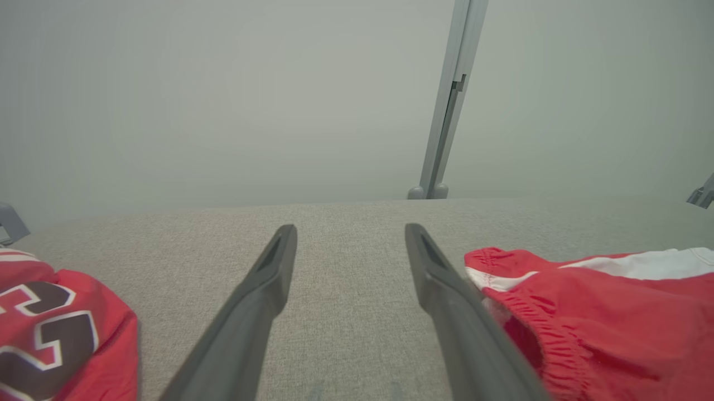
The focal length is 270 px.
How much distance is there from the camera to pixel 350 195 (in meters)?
0.69

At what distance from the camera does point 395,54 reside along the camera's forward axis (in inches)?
20.95

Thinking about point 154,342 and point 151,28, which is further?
point 151,28

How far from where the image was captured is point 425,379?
17.3 centimetres

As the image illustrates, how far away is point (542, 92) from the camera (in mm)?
624

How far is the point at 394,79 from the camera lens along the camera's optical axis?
557 millimetres

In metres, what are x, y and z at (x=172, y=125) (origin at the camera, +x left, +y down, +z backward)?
(0.367, -0.174, -0.531)

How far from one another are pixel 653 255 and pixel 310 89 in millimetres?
561

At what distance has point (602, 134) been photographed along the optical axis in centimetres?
70.6

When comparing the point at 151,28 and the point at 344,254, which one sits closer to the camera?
the point at 344,254

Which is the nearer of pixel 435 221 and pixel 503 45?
pixel 435 221

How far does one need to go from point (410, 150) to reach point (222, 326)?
63.3 centimetres

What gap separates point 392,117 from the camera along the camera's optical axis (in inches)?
23.64

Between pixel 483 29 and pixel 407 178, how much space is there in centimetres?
34.6

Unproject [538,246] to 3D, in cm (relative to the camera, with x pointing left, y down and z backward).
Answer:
(-19.9, 3.7, -29.9)

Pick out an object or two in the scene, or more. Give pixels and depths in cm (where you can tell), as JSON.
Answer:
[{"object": "jersey", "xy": [51, 333]}, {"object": "garment", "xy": [614, 312]}, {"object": "grey post", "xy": [445, 112], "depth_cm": 62.3}]

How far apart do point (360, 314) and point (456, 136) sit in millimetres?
572

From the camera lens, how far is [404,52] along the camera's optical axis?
1.748 feet
